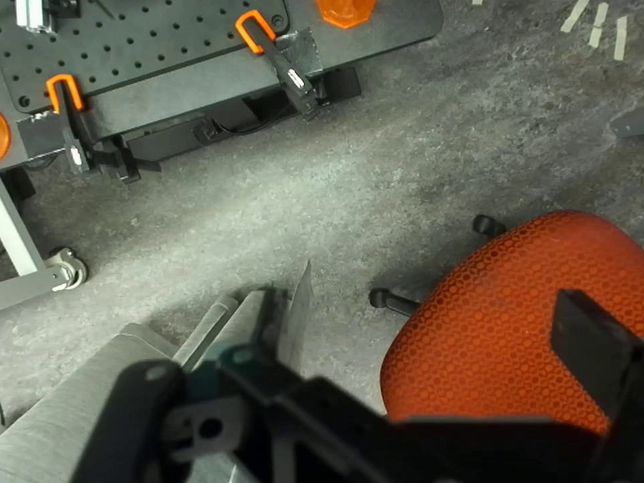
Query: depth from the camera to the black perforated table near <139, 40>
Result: roughly 54.3 cm
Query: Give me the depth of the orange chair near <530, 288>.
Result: roughly 83.1 cm
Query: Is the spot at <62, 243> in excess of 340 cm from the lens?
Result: no
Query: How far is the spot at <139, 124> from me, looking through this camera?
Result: roughly 56.2 cm
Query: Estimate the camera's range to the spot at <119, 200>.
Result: roughly 146.8 cm
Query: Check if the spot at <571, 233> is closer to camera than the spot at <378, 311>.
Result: yes
